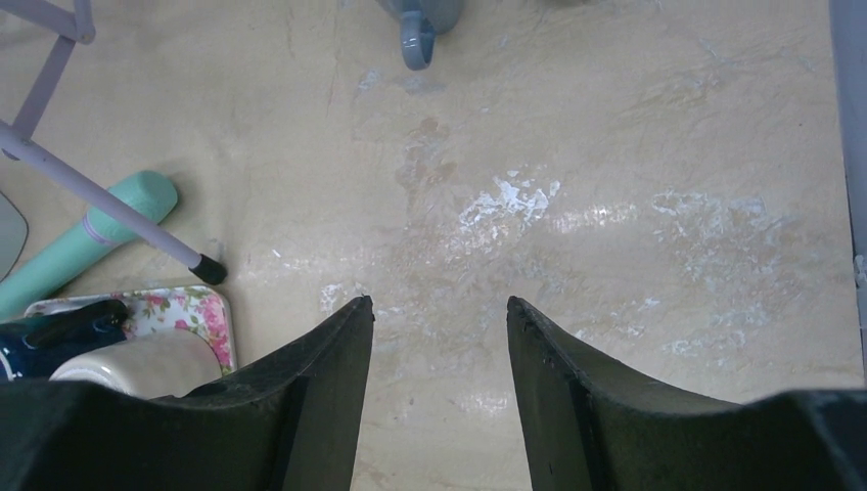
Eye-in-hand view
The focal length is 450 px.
Scanning this photo from bottom to top, which do you reach first, the dark blue mug seen at x=43, y=340 or the teal toy microphone seen at x=145, y=189?

the dark blue mug

With col = 1 - int(2 * x / width), which index would the teal toy microphone seen at x=145, y=189 get, column 0 or column 1?

column 1

